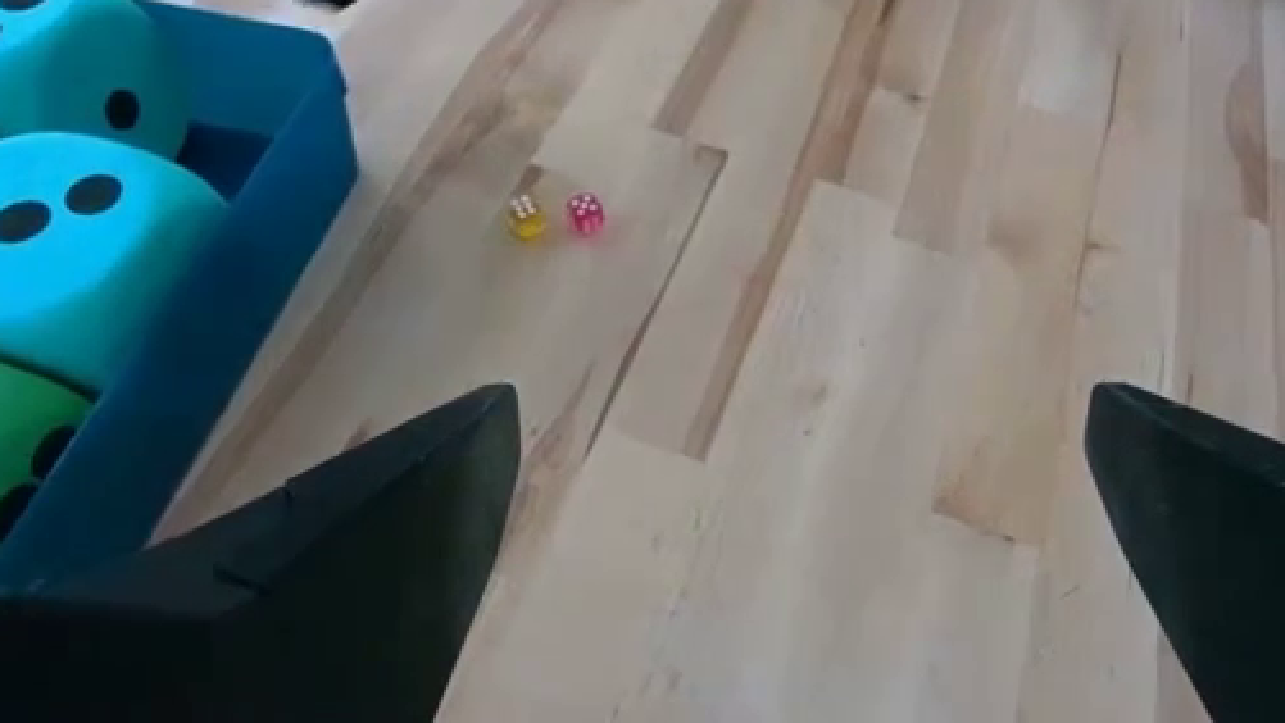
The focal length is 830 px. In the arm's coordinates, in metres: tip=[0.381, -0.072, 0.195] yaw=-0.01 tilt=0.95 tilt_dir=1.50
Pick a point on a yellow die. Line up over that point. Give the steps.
Yellow die: pixel (527, 219)
Going straight down, the gripper lands at: (716, 669)
Error right in the picture: about -0.087 m
Error up in the picture: about 0.183 m
Picture right, in the arm's axes = (cos(yaw), sin(yaw)) = (cos(-0.01), sin(-0.01)) = (1.000, -0.010)
Picture up, in the arm's axes = (-sin(yaw), cos(yaw)) = (0.010, 1.000)
Move = error right * picture right + error up * picture up = -0.087 * (1.000, -0.010) + 0.183 * (0.010, 1.000) = (-0.085, 0.184) m
Target = tip + move = (0.381, -0.072) + (-0.085, 0.184) = (0.296, 0.112) m
Length of the move = sqrt((-0.085)^2 + 0.184^2) = 0.203 m
Lined up before the move (within 0.02 m)? 0.203 >= 0.02, so no
